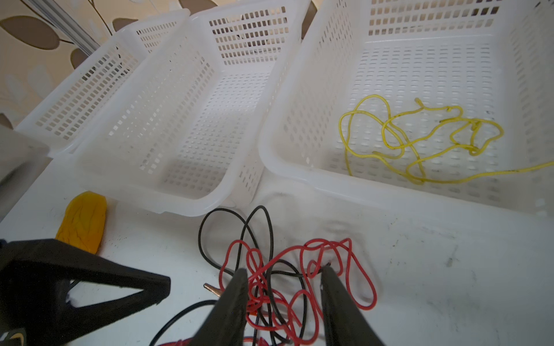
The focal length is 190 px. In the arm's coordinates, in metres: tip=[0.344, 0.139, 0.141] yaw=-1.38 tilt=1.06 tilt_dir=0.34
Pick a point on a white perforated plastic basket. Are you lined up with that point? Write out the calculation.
White perforated plastic basket: pixel (468, 53)
Spot straight below the gripper: (314, 290)
Offset right in the picture ~ 0.249 m
Offset up in the picture ~ 0.268 m
Picture right, in the arm's axes = (cos(yaw), sin(yaw)) = (cos(-1.38), sin(-1.38)) = (0.190, -0.982)
Picture up, in the arm's axes = (-sin(yaw), cos(yaw)) = (0.982, 0.190)
Move = offset right * picture right + offset up * picture up = 0.249 * (0.190, -0.982) + 0.268 * (0.982, 0.190) = (0.310, -0.194) m
New position = tip + move = (0.344, 0.139) + (0.310, -0.194) = (0.654, -0.055) m
Distance to move = sqrt(0.310**2 + (-0.194)**2) = 0.366 m
Lined up (within 0.02 m)? 0.366 >= 0.02, so no
